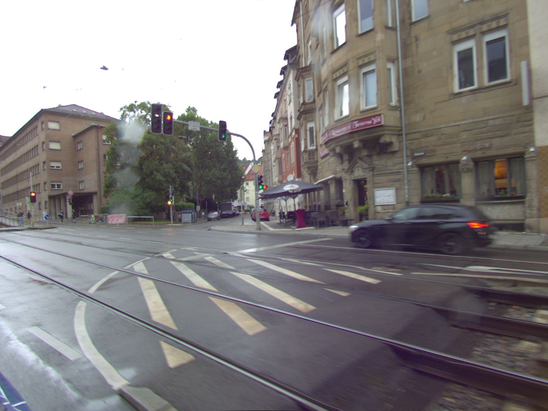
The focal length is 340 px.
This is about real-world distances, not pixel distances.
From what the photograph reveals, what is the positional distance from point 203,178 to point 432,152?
195ft

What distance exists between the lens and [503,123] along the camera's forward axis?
1320cm

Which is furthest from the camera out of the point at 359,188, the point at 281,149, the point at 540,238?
the point at 281,149

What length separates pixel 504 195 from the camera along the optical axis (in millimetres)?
13416

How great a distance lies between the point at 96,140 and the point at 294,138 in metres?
34.8

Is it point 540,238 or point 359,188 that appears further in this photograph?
point 359,188

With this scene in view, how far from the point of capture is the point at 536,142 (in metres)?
12.6

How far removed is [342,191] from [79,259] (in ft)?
50.0

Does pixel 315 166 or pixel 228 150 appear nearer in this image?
pixel 315 166

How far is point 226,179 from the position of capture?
231 feet

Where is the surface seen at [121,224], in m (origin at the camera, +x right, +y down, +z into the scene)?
(-15.65, 1.92, 34.41)

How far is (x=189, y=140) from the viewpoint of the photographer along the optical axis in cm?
6940

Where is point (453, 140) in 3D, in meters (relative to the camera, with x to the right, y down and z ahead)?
(7.42, -2.60, 14.40)

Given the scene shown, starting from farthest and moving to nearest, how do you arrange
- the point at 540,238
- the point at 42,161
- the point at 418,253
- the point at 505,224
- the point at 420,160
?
the point at 42,161 → the point at 420,160 → the point at 540,238 → the point at 418,253 → the point at 505,224

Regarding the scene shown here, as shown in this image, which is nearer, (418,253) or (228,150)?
(418,253)

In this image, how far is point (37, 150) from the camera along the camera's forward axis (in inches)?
2309

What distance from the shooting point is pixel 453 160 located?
567 inches

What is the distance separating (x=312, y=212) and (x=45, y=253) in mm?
16855

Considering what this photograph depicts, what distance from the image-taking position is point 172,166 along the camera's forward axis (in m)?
44.3

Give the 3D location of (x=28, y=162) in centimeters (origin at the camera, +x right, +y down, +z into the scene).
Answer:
(-4700, -797, 6380)

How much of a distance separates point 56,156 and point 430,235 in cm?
6339

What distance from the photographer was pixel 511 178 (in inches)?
532

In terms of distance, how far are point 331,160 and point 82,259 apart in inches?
609
